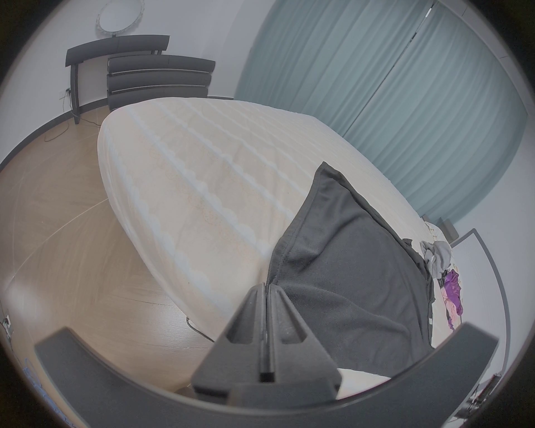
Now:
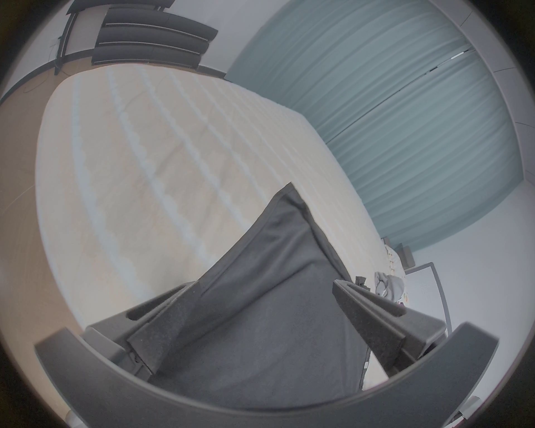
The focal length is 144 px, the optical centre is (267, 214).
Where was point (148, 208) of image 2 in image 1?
[236, 178]
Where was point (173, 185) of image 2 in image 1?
[247, 165]
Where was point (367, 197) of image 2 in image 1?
[395, 179]
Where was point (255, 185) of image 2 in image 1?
[300, 166]
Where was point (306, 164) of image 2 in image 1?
[331, 153]
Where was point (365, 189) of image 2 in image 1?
[390, 172]
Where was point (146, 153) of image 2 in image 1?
[221, 148]
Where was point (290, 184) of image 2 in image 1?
[324, 162]
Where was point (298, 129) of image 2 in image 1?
[314, 128]
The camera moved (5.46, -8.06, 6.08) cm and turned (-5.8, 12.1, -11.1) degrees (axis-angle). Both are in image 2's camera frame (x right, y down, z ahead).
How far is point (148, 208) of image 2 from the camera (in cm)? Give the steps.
In image 1: (236, 178)
Lens distortion: too large to triangulate
Depth ≈ 13.1 cm
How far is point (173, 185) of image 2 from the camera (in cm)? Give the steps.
In image 1: (247, 165)
Lens distortion: too large to triangulate
Depth ≈ 16.0 cm
